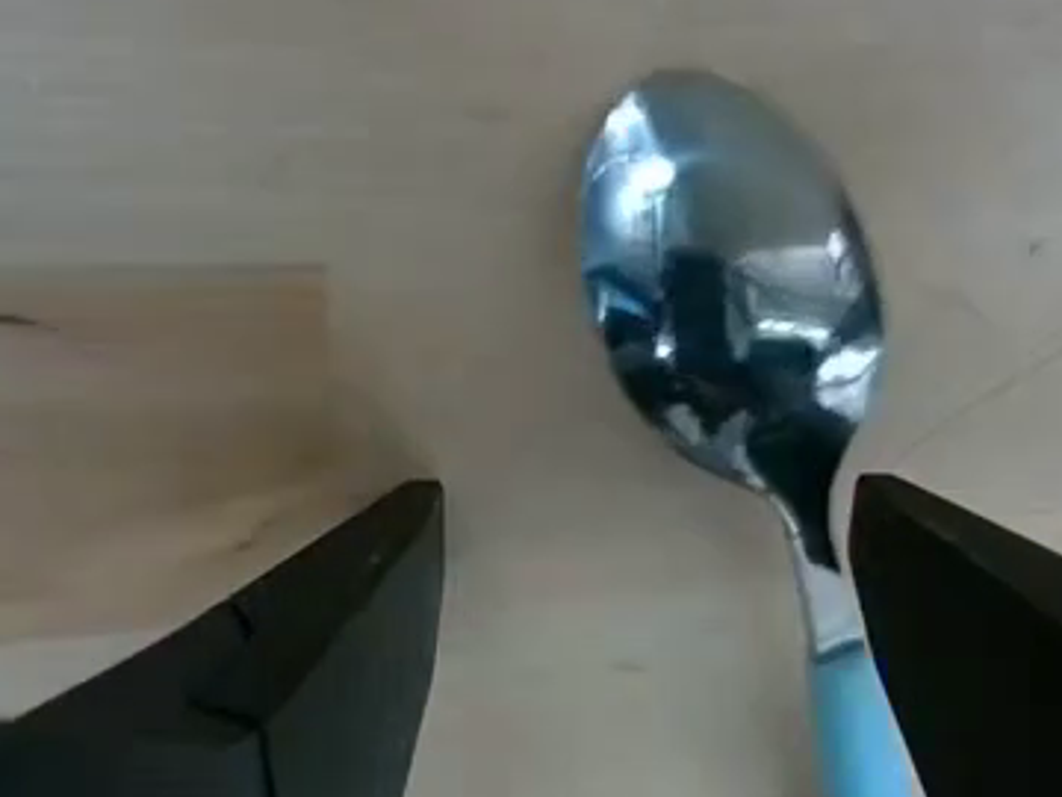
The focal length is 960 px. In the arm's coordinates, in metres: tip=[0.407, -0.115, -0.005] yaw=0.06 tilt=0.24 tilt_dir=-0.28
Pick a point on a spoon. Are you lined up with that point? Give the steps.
Spoon: at (736, 293)
Spot straight below the gripper: (633, 477)
Gap right in the image ≈ 0.005 m
Gap up in the image ≈ 0.029 m
Image right, in the arm's axes = (cos(yaw), sin(yaw)) = (cos(0.06), sin(0.06)) = (0.998, 0.060)
Image up, in the arm's axes = (-sin(yaw), cos(yaw)) = (-0.060, 0.998)
Move = gap right * image right + gap up * image up = 0.005 * (0.998, 0.060) + 0.029 * (-0.060, 0.998) = (0.003, 0.029) m
Target = tip + move = (0.407, -0.115) + (0.003, 0.029) = (0.410, -0.086) m
Distance to move = sqrt(0.003^2 + 0.029^2) = 0.029 m
Lined up (within 0.02 m)? 0.029 >= 0.02, so no
